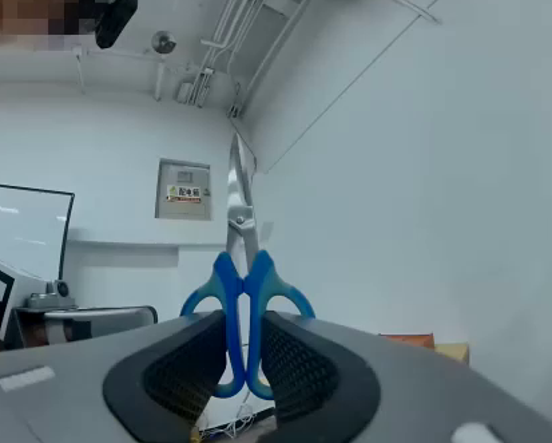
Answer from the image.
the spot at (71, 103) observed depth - 112.2 cm.
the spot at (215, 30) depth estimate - 124.8 cm.
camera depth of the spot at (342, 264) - 113.6 cm.
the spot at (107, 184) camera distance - 118.9 cm.
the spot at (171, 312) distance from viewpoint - 127.0 cm.
